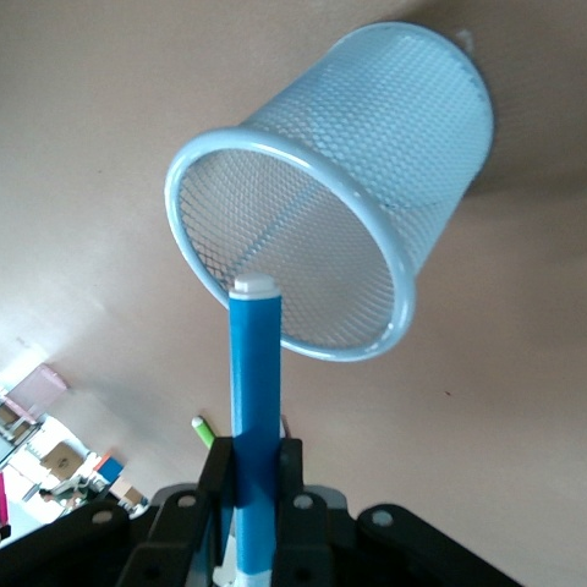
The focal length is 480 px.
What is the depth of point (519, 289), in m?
0.223
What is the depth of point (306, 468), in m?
0.562
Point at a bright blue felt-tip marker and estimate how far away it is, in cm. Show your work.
Position in the image: (254, 299)
Edges: (234, 430), (279, 430)
Apparent span = 279 - 234 = 45 px
Actual span ~ 1.3 cm
Distance from the camera = focal length * actual span / apparent span = 480 * 1.3 / 45 = 13.9 cm
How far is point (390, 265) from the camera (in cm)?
12.1
